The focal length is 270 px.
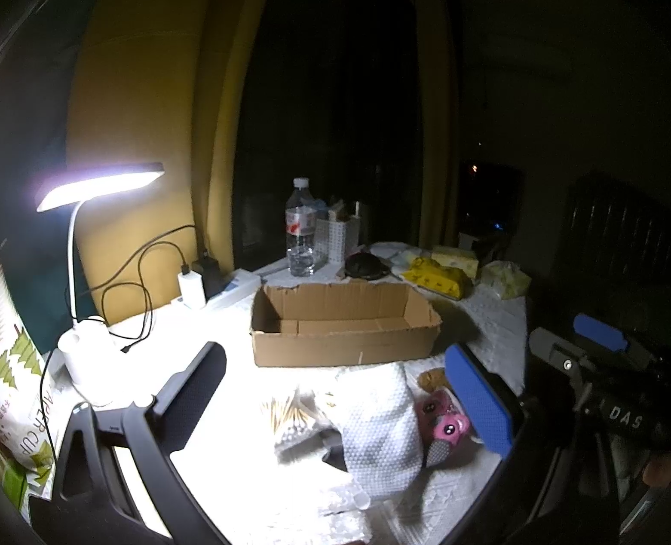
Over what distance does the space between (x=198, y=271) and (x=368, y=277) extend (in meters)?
0.359

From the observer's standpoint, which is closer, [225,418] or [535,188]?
[225,418]

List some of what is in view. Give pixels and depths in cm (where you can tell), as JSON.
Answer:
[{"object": "white quilted cloth", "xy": [378, 419], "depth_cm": 22.6}, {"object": "lit desk lamp", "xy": [99, 187]}]

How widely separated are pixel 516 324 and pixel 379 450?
1.376ft

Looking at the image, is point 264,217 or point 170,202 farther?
point 264,217

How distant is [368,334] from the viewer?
320mm

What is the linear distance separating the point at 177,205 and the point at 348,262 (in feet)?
1.261

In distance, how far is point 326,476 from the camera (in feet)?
0.657

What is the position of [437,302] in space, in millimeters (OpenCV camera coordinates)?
(216, 63, 528)

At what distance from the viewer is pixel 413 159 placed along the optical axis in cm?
95.1

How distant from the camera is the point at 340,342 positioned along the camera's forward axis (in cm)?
32.2

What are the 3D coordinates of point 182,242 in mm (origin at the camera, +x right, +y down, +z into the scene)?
(-267, -53, 403)

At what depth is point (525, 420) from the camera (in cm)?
5.7

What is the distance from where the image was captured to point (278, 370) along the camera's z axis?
338mm

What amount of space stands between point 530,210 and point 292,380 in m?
2.213

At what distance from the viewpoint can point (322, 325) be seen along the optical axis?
43.6cm

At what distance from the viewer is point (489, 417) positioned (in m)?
0.069

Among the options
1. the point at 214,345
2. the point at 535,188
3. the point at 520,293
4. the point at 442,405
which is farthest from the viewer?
the point at 535,188
